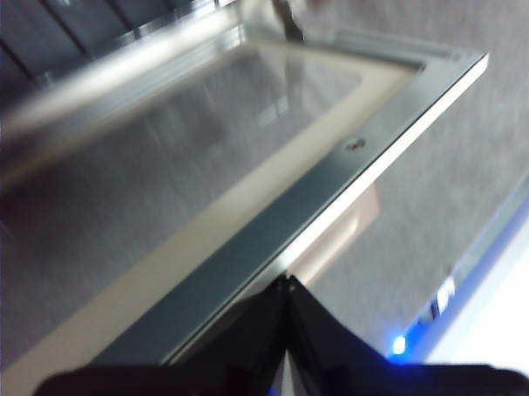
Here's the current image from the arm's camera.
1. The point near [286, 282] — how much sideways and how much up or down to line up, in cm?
0.1 cm to the left and 0.6 cm up.
